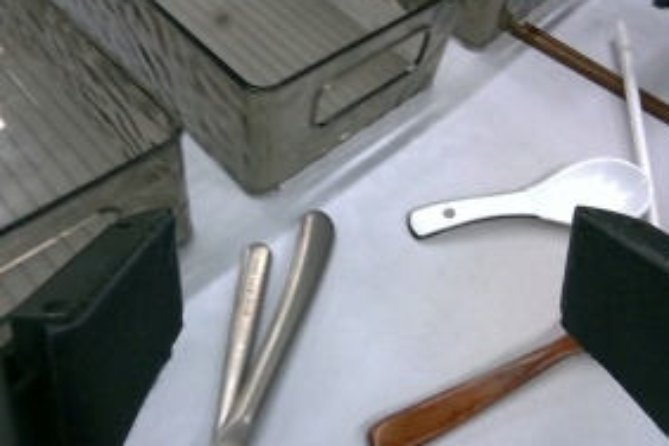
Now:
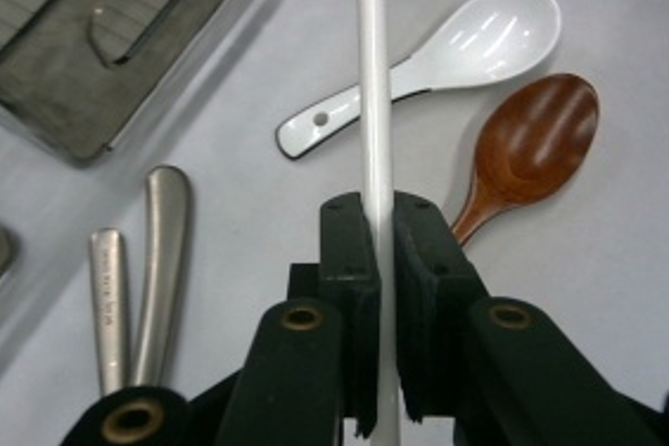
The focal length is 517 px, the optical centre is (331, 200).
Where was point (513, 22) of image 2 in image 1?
[614, 184]
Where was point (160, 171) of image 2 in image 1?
[315, 214]
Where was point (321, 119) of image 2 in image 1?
[449, 213]
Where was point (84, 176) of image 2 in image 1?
[253, 202]
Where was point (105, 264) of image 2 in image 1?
[255, 269]
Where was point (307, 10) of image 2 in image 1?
[448, 137]
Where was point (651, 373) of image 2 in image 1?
out of view
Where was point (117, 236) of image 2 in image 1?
[267, 252]
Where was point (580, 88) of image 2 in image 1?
hidden
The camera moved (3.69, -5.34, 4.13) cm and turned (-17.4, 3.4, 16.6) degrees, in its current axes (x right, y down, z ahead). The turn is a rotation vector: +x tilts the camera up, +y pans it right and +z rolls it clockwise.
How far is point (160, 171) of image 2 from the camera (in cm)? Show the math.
Match in image 1: (315, 214)
Lens distortion: small
With the camera's turn undone = (315, 214) rotated by (17.4, -3.4, -16.6) degrees = (265, 64)
Disparity in y = 64 - 171 = -107 px
Pixels from centre = 64 - 200 = -136 px
Depth = (focal length * move down - pixels from centre * move ahead) / disparity = (517 * (-5.34) - (-136) * 4.13) / (-107) = (-2760.78 - (-561.68)) / (-107) = -2199.1 / (-107) = 20.6 cm
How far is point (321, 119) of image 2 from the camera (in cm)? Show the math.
Match in image 1: (449, 213)
Lens distortion: small
With the camera's turn undone = (449, 213) rotated by (17.4, -3.4, -16.6) degrees = (398, 23)
Disparity in y = 23 - 119 = -96 px
Pixels from centre = 23 - 200 = -177 px
Depth = (focal length * move down - pixels from centre * move ahead) / disparity = (517 * (-5.34) - (-177) * 4.13) / (-96) = (-2760.78 - (-731.01)) / (-96) = -2029.77 / (-96) = 21.1 cm
